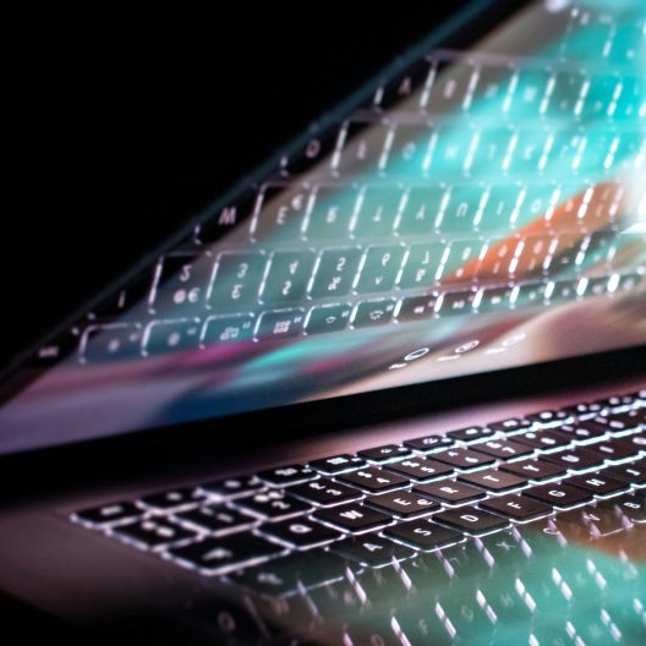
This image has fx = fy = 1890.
What is the Euclidean distance between the illuminated keyboard at pixel [494, 541] and the keyboard key at pixel [293, 573] in cm?
5.6cm
Along the viewing direction, how far away is the keyboard key at pixel [293, 573] in cm?
44.2cm
What's the biggest dimension of the keyboard key at pixel [293, 573] in cm?
2.9cm
